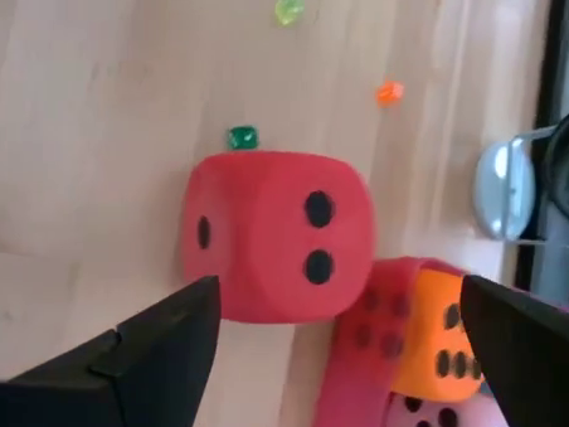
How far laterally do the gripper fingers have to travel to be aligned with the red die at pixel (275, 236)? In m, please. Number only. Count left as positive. +0.025
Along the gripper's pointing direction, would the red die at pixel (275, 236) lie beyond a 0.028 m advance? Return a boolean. True
